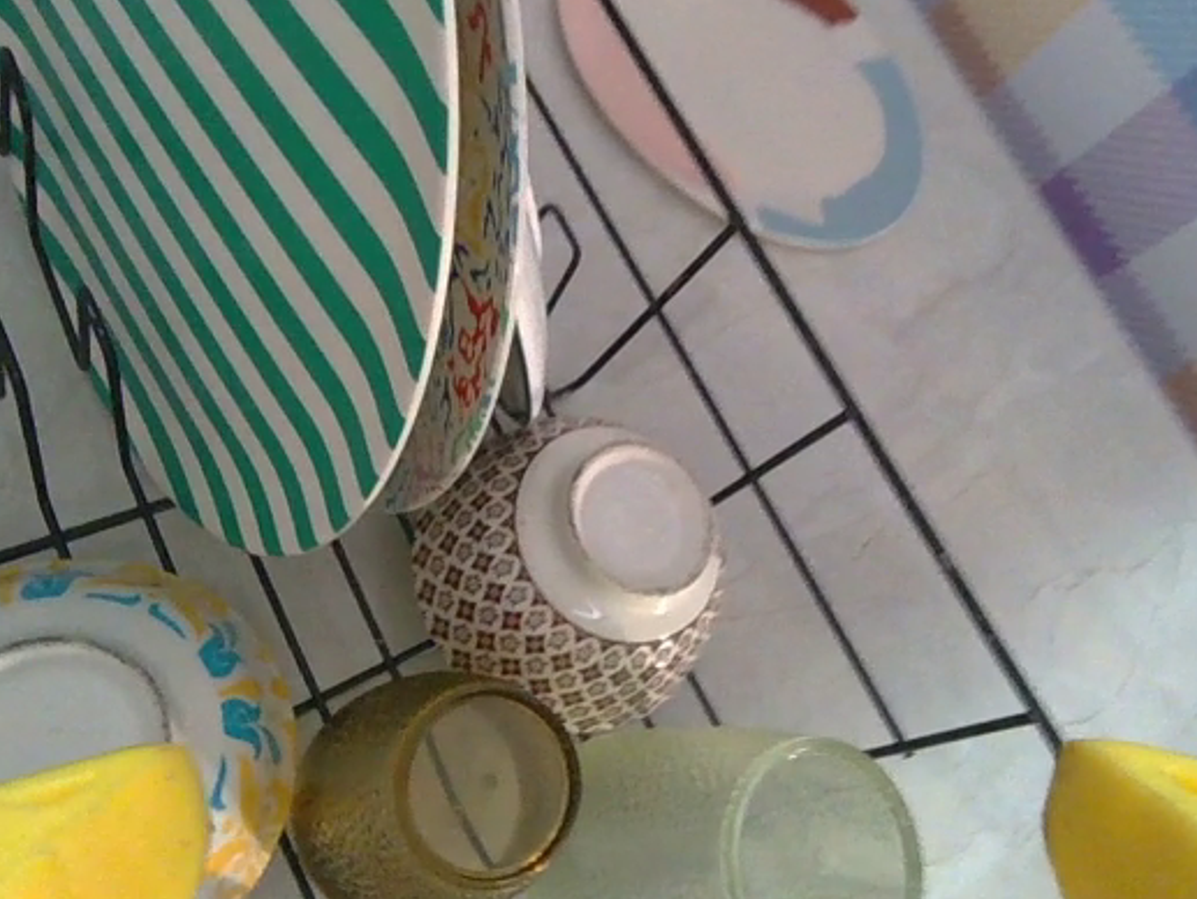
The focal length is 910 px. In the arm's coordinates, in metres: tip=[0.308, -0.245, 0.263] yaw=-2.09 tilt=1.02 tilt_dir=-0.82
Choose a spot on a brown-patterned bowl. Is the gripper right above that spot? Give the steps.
Brown-patterned bowl: pixel (570, 554)
Going straight down, the gripper lands at: (315, 881)
Offset right in the image ≈ 0.058 m
Offset up in the image ≈ 0.091 m
Image right, in the arm's axes = (cos(yaw), sin(yaw)) = (cos(-2.09), sin(-2.09)) = (-0.496, -0.868)
Image up, in the arm's axes = (-sin(yaw), cos(yaw)) = (0.868, -0.496)
Move = offset right × image right + offset up × image up = 0.058 × (-0.496, -0.868) + 0.091 × (0.868, -0.496) = (0.050, -0.095) m
Goal = tip + move = (0.308, -0.245) + (0.050, -0.095) = (0.358, -0.340) m
Length of the move = √(0.050² + (-0.095)²) = 0.107 m
Lined up (within 0.02 m)? 0.107 ≥ 0.02, so no
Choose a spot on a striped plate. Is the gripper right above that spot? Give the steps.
Striped plate: pixel (237, 52)
Going straight down, the gripper lands at: (315, 881)
Offset right in the image ≈ -0.059 m
Offset up in the image ≈ 0.158 m
Image right, in the arm's axes = (cos(yaw), sin(yaw)) = (cos(-2.09), sin(-2.09)) = (-0.496, -0.868)
Image up, in the arm's axes = (-sin(yaw), cos(yaw)) = (0.868, -0.496)
Move = offset right × image right + offset up × image up = -0.059 × (-0.496, -0.868) + 0.158 × (0.868, -0.496) = (0.166, -0.027) m
Goal = tip + move = (0.308, -0.245) + (0.166, -0.027) = (0.474, -0.272) m
Length of the move = √(0.166² + (-0.027)²) = 0.168 m
Lined up (within 0.02 m)? 0.168 ≥ 0.02, so no
